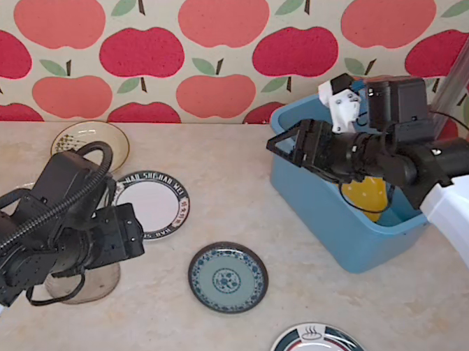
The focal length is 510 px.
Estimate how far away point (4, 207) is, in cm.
50.6
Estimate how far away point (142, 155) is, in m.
1.184
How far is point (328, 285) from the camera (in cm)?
97.0
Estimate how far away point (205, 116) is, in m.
1.257
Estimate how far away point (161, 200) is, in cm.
109.7
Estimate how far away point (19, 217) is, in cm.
50.0
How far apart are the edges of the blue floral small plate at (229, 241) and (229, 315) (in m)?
0.146
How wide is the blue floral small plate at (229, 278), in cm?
15.3
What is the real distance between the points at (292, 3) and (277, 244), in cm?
49.0
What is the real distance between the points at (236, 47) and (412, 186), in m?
0.620
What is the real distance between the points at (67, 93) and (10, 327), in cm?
54.6
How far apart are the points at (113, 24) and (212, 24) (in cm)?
20.7
